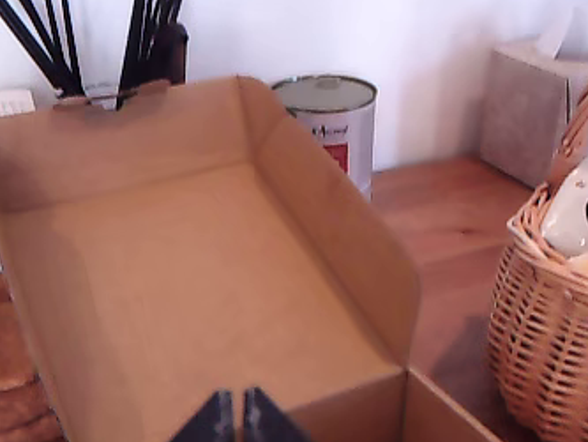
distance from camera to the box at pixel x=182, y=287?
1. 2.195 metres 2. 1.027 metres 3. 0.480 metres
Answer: 3
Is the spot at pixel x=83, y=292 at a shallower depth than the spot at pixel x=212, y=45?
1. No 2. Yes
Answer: 2
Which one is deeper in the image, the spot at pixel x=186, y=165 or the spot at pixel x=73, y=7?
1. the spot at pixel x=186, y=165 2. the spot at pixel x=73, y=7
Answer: 2
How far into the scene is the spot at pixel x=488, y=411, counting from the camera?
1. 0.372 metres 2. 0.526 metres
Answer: 2
